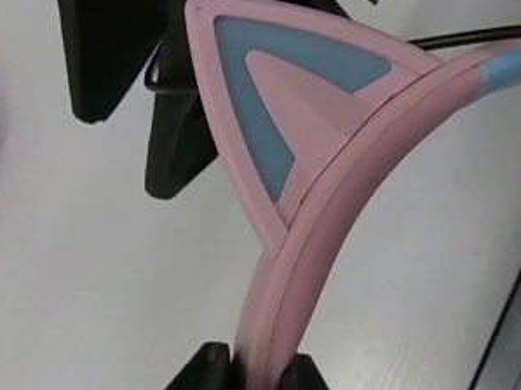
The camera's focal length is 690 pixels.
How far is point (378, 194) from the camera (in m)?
0.427
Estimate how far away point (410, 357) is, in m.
0.411
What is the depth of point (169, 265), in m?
0.461
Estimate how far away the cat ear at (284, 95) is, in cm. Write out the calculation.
True size ≈ 3.9 cm
Edge pixels: (187, 10), (342, 145)
Apparent size = √((342 − 187)² + (145 − 10)²) = 206 px
Distance = focal length × true size / apparent size = 690 × 3.9 / 206 = 13.1 cm
